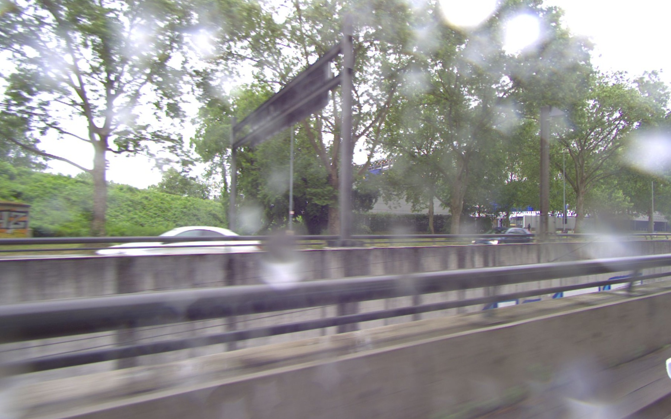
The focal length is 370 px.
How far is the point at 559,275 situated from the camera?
1757 centimetres

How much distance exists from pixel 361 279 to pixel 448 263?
4.09 m

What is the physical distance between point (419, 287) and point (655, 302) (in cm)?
875

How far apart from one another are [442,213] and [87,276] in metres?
55.9

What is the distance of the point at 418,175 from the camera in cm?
3320

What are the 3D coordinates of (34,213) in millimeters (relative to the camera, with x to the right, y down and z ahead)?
(-21889, 244, 26273)

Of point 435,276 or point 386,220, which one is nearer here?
point 435,276

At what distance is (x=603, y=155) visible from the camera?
43.1 meters

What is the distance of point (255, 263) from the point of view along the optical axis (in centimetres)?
978

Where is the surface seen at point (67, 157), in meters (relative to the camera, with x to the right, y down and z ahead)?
(-14.06, -2.62, 19.03)

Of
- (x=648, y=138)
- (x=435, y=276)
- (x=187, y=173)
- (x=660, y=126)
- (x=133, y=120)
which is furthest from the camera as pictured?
(x=648, y=138)

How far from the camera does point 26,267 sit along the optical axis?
287 inches

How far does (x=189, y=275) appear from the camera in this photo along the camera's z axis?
8856mm

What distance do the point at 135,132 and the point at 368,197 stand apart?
87.5 ft

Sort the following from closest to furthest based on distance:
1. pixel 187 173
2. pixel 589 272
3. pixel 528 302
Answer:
pixel 528 302, pixel 589 272, pixel 187 173

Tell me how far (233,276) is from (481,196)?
157 ft

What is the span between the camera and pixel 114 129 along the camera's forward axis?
69.8ft

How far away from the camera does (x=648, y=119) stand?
36465mm

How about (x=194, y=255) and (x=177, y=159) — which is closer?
(x=194, y=255)

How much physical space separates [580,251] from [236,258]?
17397 millimetres

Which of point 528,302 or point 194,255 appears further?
point 528,302

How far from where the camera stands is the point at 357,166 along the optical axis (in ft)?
114

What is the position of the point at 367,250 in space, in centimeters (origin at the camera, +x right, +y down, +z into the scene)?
(98, 124, 1132)
